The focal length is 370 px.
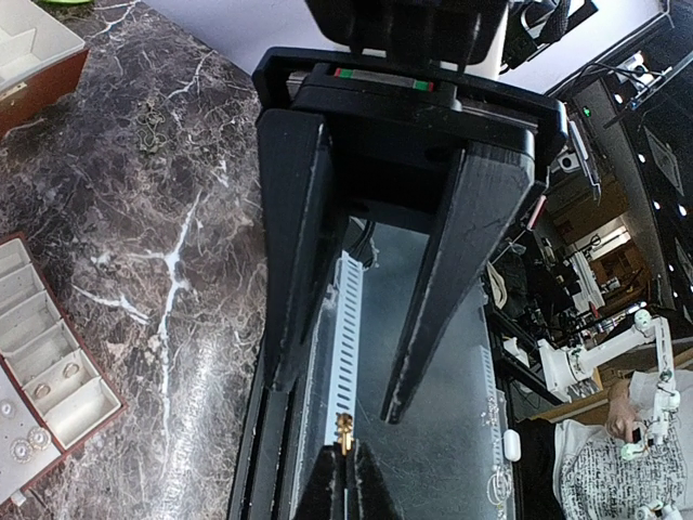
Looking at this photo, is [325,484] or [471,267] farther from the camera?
[471,267]

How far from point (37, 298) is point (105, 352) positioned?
2.68 inches

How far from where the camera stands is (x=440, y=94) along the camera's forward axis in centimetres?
9.8

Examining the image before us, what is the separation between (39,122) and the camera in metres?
0.27

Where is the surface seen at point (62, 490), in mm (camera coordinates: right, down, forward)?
(-185, 154, 168)

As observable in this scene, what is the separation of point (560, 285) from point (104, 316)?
385.9cm

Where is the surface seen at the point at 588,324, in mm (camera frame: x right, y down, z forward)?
(2908, 732, 3593)

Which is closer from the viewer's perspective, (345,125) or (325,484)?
(325,484)

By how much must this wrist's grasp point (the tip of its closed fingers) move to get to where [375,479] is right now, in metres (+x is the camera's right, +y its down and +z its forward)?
(0.006, -0.006, -0.021)

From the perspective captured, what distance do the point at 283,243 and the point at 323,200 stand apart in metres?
0.02

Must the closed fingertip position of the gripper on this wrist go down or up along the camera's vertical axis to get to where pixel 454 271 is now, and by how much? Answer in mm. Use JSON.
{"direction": "up", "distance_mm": 51}

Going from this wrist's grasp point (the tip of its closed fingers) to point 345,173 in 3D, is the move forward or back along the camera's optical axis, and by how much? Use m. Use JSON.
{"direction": "forward", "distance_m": 0.047}

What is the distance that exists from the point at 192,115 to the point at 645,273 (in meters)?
5.22

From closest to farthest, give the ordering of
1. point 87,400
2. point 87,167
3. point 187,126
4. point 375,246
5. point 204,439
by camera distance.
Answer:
point 87,400
point 204,439
point 87,167
point 187,126
point 375,246

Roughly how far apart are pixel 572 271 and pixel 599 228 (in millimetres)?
1119

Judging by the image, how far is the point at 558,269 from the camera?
3414 mm

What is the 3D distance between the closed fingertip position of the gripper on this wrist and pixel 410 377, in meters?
0.03

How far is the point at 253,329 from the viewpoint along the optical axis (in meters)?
0.35

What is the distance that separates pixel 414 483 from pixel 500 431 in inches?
11.50

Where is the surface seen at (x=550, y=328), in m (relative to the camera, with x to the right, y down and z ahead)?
(2.163, 0.685, 3.312)

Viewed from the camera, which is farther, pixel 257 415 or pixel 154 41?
pixel 154 41

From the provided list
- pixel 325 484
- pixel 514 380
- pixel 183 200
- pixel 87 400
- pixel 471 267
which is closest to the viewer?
pixel 325 484

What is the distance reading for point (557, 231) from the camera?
4.20 meters

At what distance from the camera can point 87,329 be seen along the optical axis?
0.24 m

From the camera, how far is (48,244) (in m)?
0.24

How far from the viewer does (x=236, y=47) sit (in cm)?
61.4

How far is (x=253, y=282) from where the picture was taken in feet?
1.26
